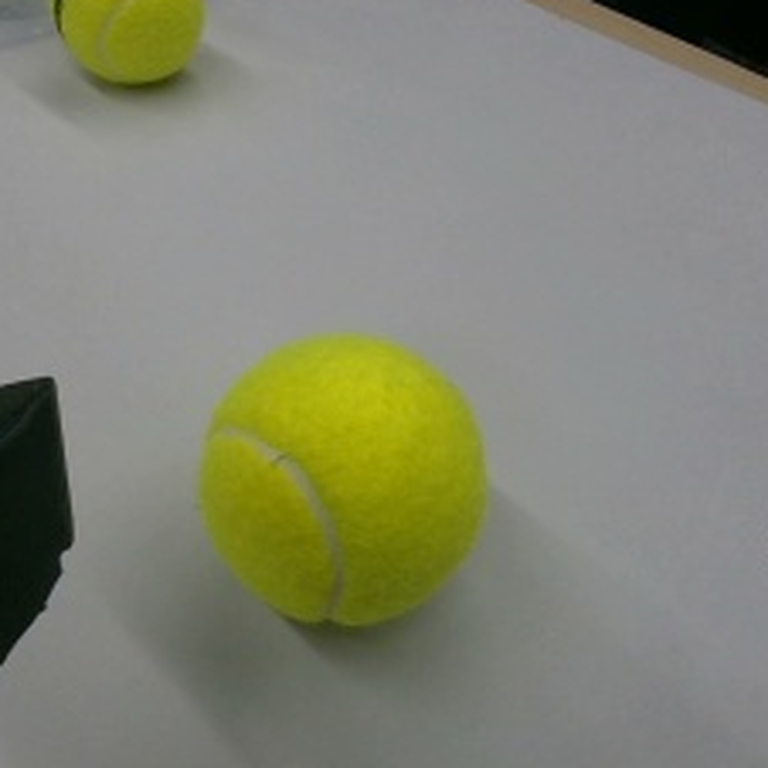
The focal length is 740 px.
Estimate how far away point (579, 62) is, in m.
0.410
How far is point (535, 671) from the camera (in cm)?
18.0
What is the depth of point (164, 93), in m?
0.341
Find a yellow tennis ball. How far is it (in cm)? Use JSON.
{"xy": [341, 487], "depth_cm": 14.1}
